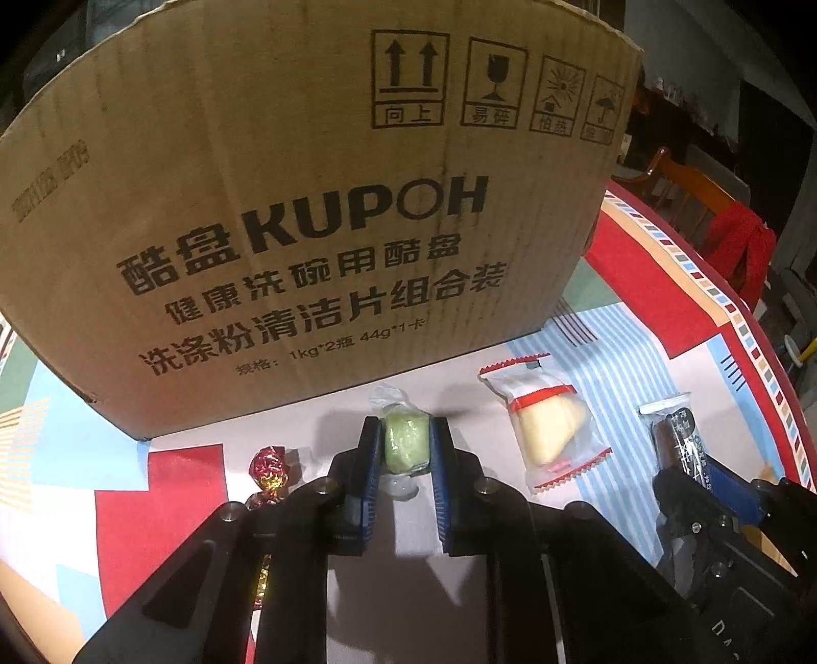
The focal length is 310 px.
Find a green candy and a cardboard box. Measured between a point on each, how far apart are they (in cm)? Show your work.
Green candy: at (407, 429), depth ≈ 11.5 cm
Cardboard box: at (256, 204), depth ≈ 5.9 cm
Gap across the image ≈ 7.1 cm
Depth gap = 11.5 - 5.9 = 5.6 cm
Straight-line distance = √(gap across the image² + depth gap²) = √(7.1² + 5.6²) = 9.0 cm
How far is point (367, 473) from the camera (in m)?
0.083
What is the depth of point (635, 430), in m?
0.122
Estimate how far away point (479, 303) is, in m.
0.119
